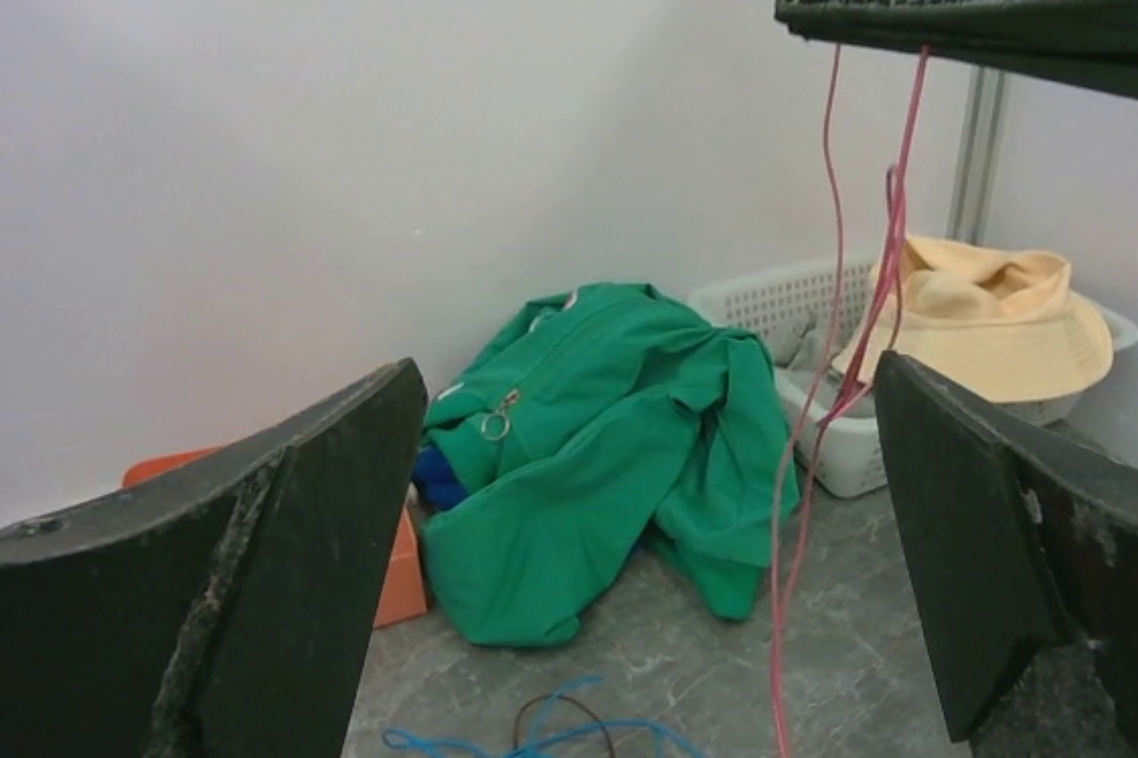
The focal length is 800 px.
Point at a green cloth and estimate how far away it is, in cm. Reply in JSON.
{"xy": [636, 416], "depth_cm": 58.1}
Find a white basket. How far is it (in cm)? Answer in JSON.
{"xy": [758, 305], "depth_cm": 80.2}
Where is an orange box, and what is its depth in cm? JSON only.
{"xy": [401, 600], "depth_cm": 53.7}
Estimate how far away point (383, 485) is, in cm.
12.5
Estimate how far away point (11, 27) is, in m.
0.526
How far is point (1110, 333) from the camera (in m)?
0.701
